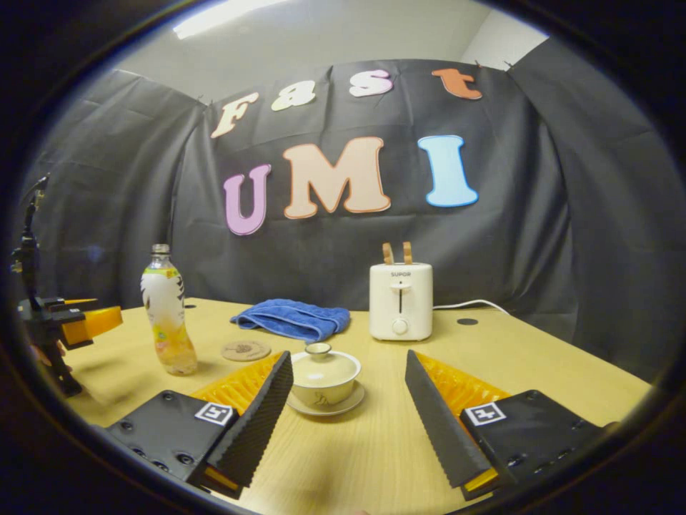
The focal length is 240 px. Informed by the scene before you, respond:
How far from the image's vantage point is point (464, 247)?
0.672 meters

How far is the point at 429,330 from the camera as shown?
1.435 ft

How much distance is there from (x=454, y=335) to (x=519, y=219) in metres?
0.500

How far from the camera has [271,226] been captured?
0.887 metres

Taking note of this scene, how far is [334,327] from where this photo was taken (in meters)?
0.528

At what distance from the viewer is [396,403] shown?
220 mm

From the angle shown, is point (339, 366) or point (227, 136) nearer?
point (339, 366)

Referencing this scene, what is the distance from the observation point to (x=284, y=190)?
87.4 centimetres

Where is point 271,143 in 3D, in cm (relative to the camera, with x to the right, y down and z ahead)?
(-32.8, -58.4, 89.5)

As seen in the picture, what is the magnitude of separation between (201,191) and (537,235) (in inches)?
55.43

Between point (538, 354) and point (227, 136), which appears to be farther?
point (227, 136)

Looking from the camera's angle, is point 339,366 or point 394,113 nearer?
point 339,366

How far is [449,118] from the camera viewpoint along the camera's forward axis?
716mm

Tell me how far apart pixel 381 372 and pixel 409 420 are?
0.136m

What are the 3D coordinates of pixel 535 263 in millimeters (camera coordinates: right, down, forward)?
(633, 18, 567)

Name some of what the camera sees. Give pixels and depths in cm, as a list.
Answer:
- blue towel (292, 318): 51.0 cm
- teacup (324, 380): 19.9 cm
- toaster (401, 300): 44.2 cm
- coaster (246, 350): 37.9 cm

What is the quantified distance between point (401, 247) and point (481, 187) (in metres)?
0.383

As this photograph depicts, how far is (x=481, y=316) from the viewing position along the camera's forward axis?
577 millimetres
